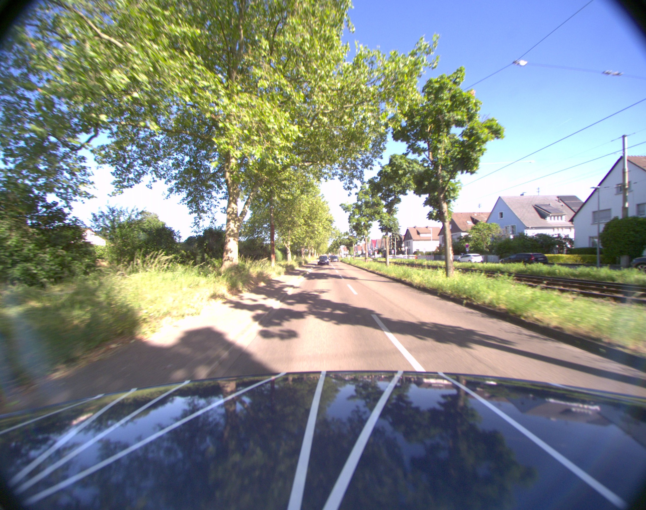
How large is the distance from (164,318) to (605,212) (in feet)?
131

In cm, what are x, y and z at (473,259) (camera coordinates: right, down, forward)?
(2078, 22, 3155)

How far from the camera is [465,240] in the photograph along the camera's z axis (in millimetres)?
39223

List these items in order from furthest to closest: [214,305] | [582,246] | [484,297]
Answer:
[582,246], [214,305], [484,297]

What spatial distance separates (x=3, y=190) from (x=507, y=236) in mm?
49312

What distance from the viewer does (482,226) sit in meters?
37.4

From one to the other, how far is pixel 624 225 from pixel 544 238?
1327cm

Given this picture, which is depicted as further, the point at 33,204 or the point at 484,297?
the point at 33,204

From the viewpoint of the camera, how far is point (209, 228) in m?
19.2

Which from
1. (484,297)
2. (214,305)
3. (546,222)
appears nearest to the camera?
(484,297)

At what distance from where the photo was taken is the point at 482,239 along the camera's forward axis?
123ft

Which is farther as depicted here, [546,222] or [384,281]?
[546,222]

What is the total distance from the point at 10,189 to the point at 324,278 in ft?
46.1

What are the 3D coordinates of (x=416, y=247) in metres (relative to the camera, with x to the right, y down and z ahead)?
(31.76, -3.29, 78.10)

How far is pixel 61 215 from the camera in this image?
866 centimetres

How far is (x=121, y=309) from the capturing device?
4.34 metres

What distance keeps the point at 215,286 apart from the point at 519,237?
44.0 meters

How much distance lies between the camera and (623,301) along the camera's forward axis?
797 centimetres

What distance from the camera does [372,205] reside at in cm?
2099

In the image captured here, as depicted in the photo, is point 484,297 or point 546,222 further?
point 546,222

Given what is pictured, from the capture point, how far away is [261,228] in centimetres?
2855

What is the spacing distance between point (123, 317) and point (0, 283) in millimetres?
6838

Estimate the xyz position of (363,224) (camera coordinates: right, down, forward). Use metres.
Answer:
(4.77, -3.98, 27.20)
